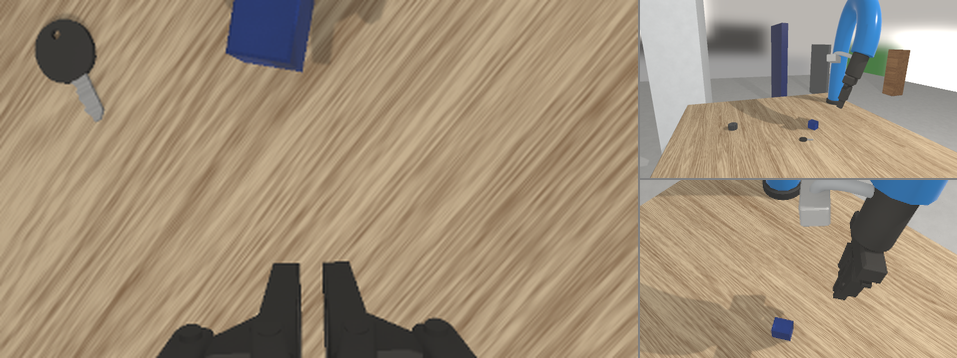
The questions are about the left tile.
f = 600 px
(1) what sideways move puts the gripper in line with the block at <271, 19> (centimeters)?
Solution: 1.3 centimeters to the left
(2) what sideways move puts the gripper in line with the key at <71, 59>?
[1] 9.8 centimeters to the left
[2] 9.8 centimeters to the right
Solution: [1] 9.8 centimeters to the left
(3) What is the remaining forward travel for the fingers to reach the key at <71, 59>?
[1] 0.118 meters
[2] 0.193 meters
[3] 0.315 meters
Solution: [1] 0.118 meters
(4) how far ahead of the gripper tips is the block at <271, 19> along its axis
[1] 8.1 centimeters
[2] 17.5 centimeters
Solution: [1] 8.1 centimeters
